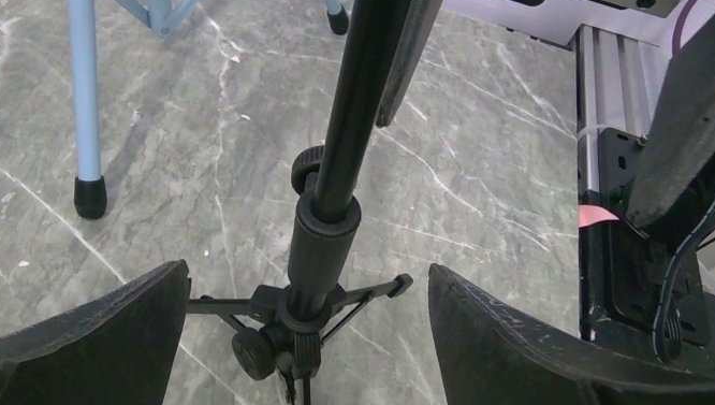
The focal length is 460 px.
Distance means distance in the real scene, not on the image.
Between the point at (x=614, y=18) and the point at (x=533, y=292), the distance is 16 in.
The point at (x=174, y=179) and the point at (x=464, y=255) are 8 in apart.
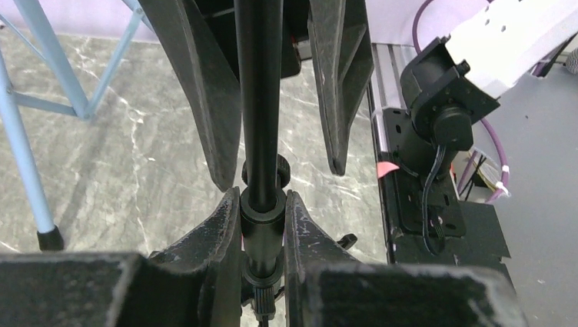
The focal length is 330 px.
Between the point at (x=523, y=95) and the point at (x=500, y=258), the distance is 13 in.
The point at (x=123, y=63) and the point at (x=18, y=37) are 8 in apart.
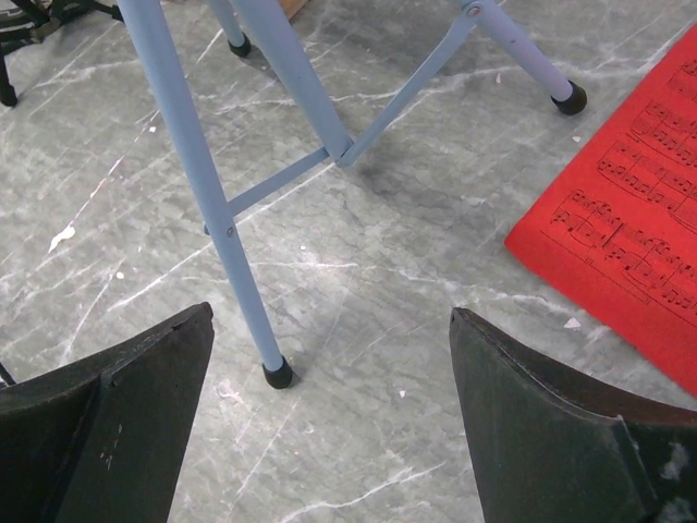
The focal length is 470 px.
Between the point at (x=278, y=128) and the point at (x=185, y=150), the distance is 9 in.
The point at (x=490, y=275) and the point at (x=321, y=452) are 7 in apart.
